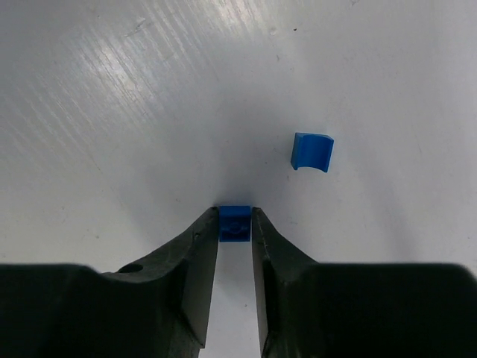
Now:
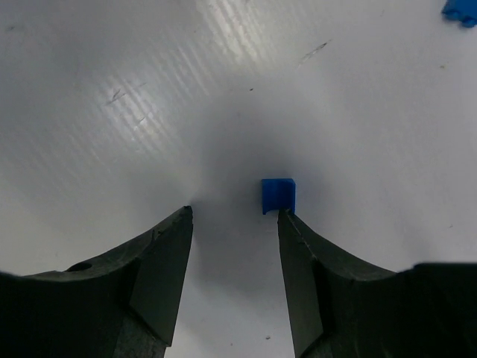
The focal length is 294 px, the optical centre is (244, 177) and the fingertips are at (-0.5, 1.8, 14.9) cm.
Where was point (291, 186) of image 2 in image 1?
[326, 141]
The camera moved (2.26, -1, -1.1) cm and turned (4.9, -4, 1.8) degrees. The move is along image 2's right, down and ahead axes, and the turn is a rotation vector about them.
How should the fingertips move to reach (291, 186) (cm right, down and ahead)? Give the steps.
Match in image 1: (326, 141)
Lens distortion: small
With the camera's turn undone = (326, 141) rotated by (-4.9, 4, -1.8) degrees = (347, 163)
Disparity in x = 347 - 291 = 56 px
Pixels from centre = 347 - 244 = 103 px
Depth = (focal length · move right - pixels from centre · move ahead) / disparity = (294 · 2.26 - 103 · (-1.1)) / 56 = (664.44 - (-113.3)) / 56 = 777.74 / 56 = 13.9 cm
Right of the camera = (x - centre x) · depth / focal length = (291 - 244) · 13.9 / 294 = 2.2 cm
Down from the camera = (y - centre y) · depth / focal length = (186 - 177) · 13.9 / 294 = 0.4 cm
Offset = (right, down, depth) - fingertips = (2.2, 0.4, 13.9) - (-0.5, 1.8, 14.9) = (2.7, -1.4, -1.0) cm
Would closing now pinch that exact spot? maybe
